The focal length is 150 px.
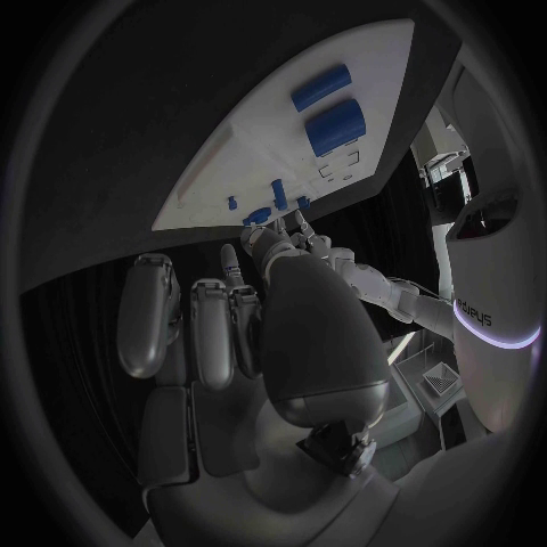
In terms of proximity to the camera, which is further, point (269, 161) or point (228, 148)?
point (269, 161)

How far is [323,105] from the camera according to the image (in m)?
0.110

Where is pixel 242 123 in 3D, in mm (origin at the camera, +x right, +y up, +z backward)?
(-25, 107, -112)

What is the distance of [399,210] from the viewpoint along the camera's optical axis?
114.0cm

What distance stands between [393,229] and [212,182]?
1718 millimetres

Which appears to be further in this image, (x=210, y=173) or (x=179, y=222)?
(x=179, y=222)

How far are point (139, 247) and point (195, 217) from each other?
154 mm

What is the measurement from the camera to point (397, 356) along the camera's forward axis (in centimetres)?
136.4

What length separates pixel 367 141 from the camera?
0.185m

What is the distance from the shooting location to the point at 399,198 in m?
1.109

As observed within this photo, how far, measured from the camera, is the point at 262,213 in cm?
36.1

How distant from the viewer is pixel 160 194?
16.2 cm

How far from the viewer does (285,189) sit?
0.286m

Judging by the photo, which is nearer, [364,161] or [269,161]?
[269,161]

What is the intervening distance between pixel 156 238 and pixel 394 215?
1.771m

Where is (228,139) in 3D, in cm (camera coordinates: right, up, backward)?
(-3.6, 9.1, -11.1)

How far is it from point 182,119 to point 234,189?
11.0 centimetres
